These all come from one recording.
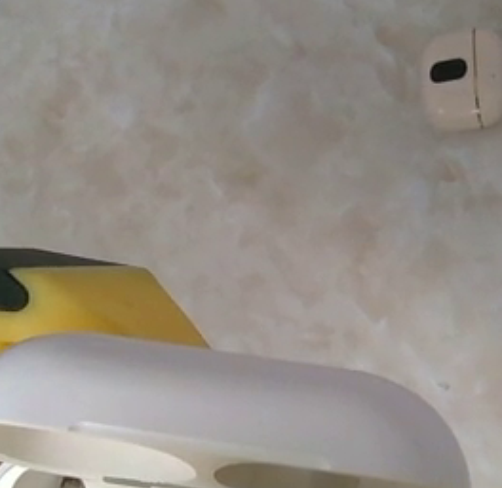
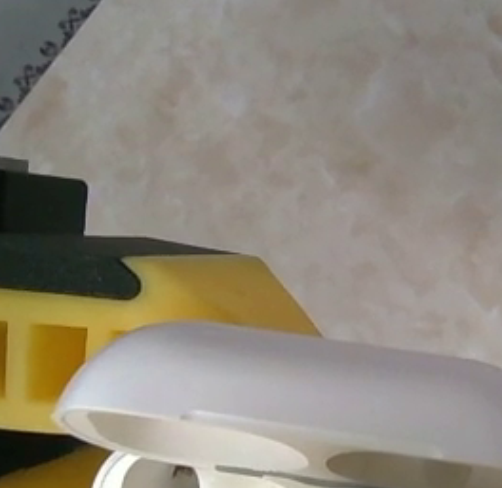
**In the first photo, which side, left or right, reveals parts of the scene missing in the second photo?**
Right.

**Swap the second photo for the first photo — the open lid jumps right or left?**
Left.

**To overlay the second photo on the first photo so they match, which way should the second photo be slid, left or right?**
Left.

